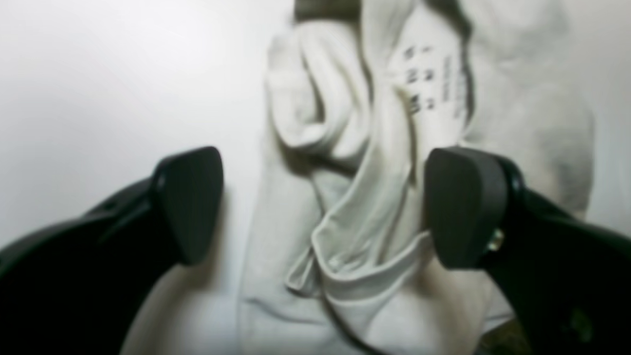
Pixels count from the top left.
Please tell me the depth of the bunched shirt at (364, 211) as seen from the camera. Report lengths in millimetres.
I'd say 118 millimetres.

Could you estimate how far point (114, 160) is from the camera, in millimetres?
120 millimetres or so.

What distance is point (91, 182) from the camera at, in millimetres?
It's roughly 117 millimetres from the lens.

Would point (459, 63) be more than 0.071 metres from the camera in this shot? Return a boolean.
true

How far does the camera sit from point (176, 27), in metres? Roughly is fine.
Point (176, 27) sits about 0.13 metres away.

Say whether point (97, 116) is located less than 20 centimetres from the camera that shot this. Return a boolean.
true

